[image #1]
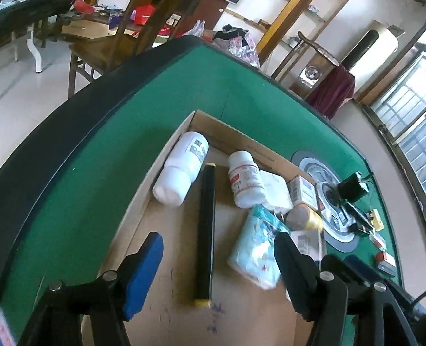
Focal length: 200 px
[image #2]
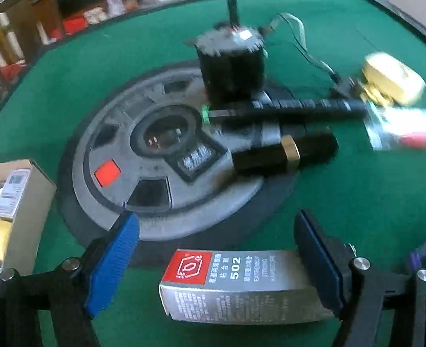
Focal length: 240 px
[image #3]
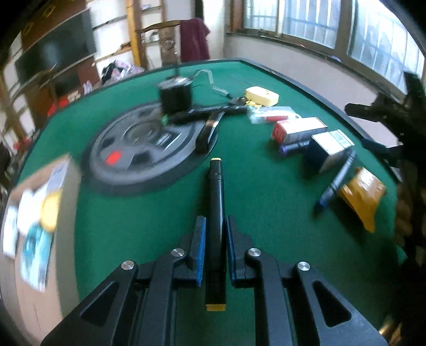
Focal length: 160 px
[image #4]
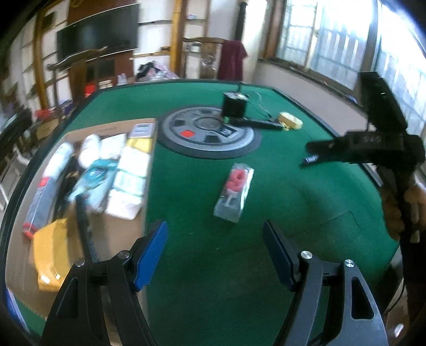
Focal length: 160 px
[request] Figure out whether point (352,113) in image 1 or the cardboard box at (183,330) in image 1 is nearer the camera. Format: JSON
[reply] {"value": "cardboard box at (183,330) in image 1"}
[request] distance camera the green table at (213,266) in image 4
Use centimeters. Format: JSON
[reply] {"value_cm": 14.5}
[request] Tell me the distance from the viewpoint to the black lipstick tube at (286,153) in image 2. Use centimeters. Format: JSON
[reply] {"value_cm": 15.3}
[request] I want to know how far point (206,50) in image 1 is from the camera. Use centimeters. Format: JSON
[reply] {"value_cm": 50.6}
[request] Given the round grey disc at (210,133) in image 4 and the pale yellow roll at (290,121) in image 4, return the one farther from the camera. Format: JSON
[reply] {"value": "pale yellow roll"}
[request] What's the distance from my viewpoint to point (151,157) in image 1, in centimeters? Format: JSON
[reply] {"value_cm": 20.8}
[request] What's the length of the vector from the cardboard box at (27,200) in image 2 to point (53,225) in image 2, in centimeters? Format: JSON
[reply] {"value_cm": 3.3}
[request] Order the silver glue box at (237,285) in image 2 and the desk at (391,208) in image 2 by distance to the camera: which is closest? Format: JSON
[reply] {"value": "silver glue box"}
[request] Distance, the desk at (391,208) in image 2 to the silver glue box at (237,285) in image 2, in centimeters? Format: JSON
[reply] {"value_cm": 11.9}
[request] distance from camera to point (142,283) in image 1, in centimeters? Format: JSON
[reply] {"value_cm": 7.5}
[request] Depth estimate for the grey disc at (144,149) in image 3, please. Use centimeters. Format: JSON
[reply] {"value_cm": 21.6}
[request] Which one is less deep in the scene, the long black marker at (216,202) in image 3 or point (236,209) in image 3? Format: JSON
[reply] {"value": "long black marker at (216,202) in image 3"}
